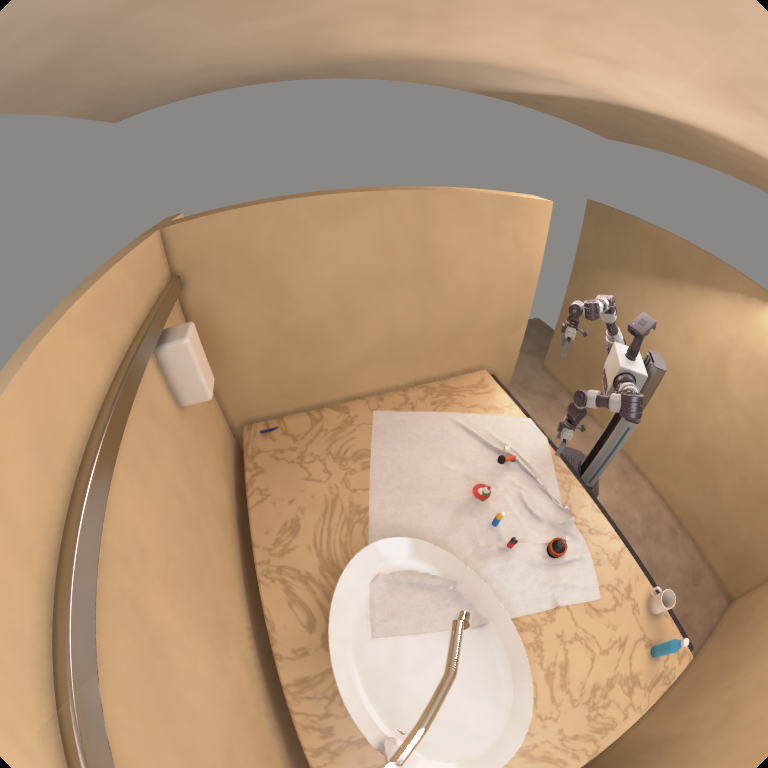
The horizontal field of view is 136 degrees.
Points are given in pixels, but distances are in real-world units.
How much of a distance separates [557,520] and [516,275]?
3.876ft

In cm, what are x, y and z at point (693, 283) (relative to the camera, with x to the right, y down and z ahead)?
(212.6, -69.0, 140.8)

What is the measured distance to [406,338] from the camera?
152.6cm

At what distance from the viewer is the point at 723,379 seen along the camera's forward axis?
1312 millimetres

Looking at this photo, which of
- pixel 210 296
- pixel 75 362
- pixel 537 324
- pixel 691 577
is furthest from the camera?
pixel 537 324

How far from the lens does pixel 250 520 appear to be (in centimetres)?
112.3

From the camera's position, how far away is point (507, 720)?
52.6 cm

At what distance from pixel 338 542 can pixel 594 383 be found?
2.678 meters

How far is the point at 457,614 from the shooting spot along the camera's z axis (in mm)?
675

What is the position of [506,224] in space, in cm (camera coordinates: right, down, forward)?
(56.5, -73.6, 129.1)

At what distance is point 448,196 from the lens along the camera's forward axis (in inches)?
44.62

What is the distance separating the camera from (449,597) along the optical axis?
89.8 centimetres

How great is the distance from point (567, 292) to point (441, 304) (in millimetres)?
1966

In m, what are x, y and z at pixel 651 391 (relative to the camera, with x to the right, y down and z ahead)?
(1.394, 0.039, 1.277)

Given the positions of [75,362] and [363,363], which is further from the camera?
[363,363]

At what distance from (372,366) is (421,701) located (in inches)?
55.37

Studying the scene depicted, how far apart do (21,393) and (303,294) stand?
1.057m

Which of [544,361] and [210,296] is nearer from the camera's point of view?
[210,296]

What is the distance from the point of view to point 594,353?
2512 mm

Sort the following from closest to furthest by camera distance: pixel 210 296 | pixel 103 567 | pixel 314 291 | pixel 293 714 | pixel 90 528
pixel 90 528, pixel 103 567, pixel 293 714, pixel 210 296, pixel 314 291

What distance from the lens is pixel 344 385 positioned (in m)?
1.580

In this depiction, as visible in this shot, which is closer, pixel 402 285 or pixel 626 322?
pixel 402 285

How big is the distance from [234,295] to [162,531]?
87.1cm
